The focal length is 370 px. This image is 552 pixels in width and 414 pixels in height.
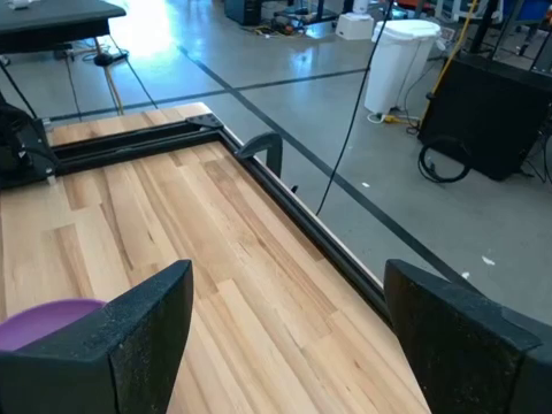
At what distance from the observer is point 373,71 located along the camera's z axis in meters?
2.85

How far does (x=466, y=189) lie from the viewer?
224.6 centimetres

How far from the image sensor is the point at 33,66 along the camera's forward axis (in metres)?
3.06

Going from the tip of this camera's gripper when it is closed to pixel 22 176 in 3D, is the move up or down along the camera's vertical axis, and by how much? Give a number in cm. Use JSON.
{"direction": "up", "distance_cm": 6.7}

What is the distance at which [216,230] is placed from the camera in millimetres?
550

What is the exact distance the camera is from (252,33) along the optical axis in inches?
172.95

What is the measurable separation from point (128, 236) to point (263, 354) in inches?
10.17

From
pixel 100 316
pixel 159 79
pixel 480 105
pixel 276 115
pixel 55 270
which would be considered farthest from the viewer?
pixel 159 79

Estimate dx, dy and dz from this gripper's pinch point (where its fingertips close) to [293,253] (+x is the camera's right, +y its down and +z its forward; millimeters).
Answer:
(19, 47, 420)

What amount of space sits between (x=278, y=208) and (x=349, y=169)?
5.839 ft

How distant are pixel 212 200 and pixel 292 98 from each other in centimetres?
262.5

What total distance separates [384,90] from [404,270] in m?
3.01

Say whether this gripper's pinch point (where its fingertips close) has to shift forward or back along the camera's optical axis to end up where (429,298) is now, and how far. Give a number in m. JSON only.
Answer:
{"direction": "back", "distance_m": 0.024}

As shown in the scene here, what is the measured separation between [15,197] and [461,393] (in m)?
0.66

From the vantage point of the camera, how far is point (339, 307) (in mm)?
466

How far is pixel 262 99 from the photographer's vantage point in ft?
9.83

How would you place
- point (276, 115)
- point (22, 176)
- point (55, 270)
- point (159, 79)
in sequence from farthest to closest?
point (159, 79) > point (276, 115) > point (22, 176) > point (55, 270)

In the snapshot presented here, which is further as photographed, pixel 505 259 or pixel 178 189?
pixel 505 259

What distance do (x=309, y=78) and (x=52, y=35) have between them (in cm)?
281.0

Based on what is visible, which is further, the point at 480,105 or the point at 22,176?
the point at 480,105

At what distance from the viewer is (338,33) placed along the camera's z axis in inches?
184.02

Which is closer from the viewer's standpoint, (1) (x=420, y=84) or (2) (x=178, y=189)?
(2) (x=178, y=189)

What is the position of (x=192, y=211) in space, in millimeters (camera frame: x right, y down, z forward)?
(-131, 6, 580)

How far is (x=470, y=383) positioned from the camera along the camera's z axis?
0.238ft

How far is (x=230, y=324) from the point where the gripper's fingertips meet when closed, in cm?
34.8

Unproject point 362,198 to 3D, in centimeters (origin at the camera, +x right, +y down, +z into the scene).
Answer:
(47.6, -4.8, 208.6)

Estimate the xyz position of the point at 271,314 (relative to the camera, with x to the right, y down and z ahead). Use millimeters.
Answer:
(-5, 129, 448)
